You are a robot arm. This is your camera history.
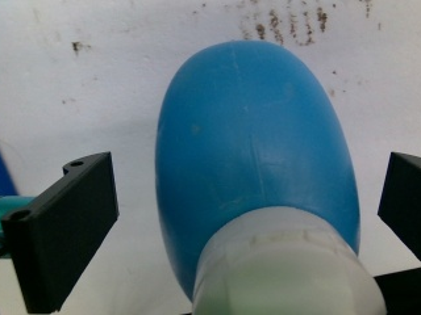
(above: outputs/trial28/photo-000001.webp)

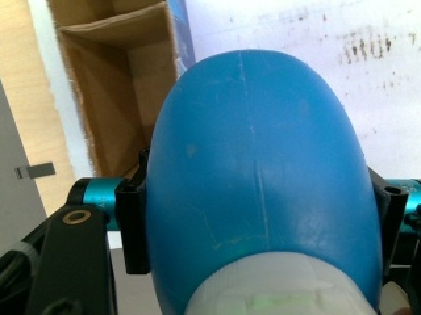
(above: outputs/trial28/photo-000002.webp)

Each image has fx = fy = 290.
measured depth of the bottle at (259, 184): 6cm
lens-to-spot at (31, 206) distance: 124cm
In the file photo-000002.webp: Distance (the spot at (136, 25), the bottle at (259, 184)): 27cm
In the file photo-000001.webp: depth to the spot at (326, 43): 21cm
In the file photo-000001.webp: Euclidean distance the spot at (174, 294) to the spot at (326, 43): 26cm
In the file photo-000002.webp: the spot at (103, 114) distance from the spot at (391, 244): 29cm
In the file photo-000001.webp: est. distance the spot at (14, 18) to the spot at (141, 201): 16cm
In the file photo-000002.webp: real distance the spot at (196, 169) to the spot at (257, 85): 3cm
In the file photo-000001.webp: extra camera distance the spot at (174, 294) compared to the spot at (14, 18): 7cm
